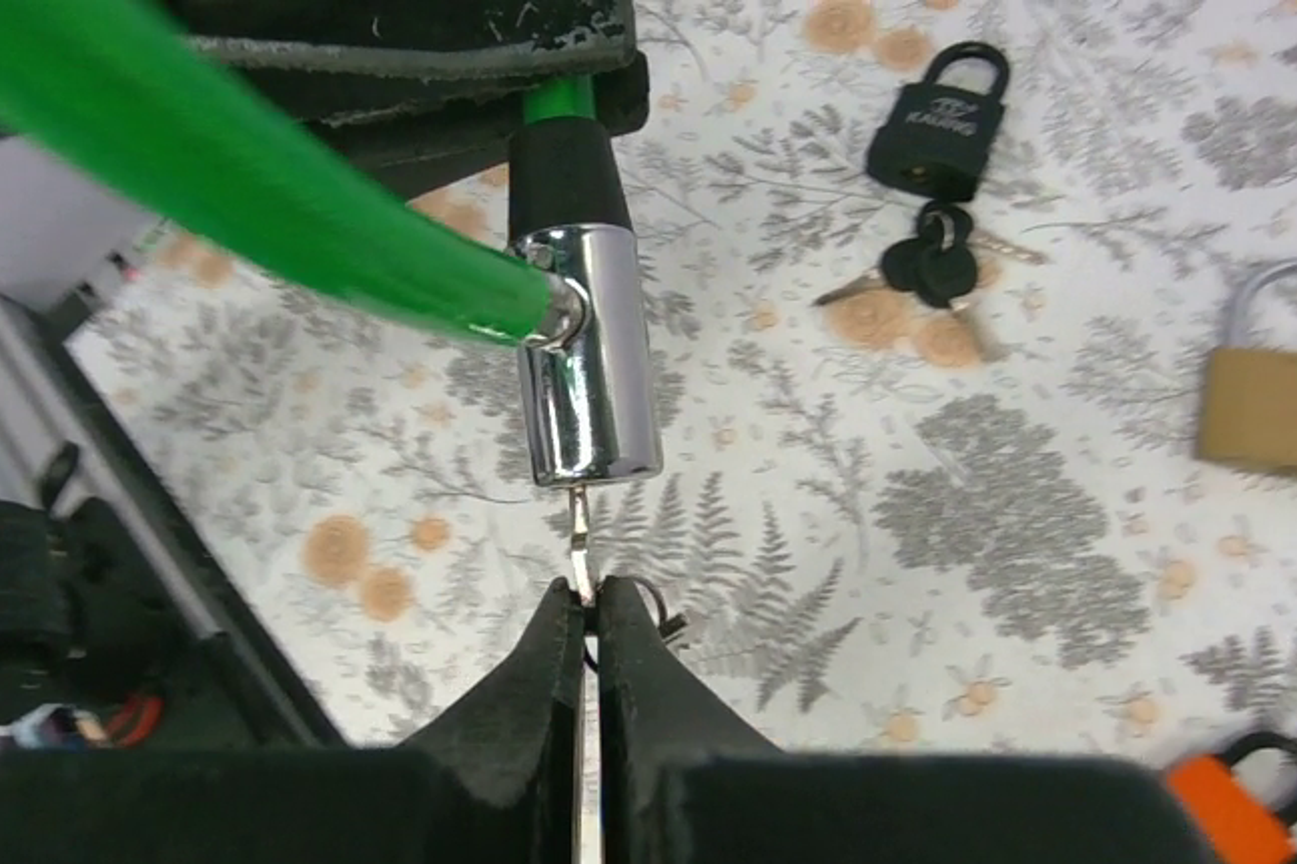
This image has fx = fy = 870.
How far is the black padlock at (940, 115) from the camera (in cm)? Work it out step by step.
True span: about 5.0 cm
Edge pixels: (897, 101), (994, 134)
Span in the image = sqrt((994 - 897)^2 + (134 - 101)^2) = 102 px
Distance from the camera = focal length * true span / span in the image = 870 * 5.0 / 102 = 42.6 cm
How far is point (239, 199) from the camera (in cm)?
7.4
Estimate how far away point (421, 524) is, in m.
0.459
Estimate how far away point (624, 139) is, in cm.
49.9
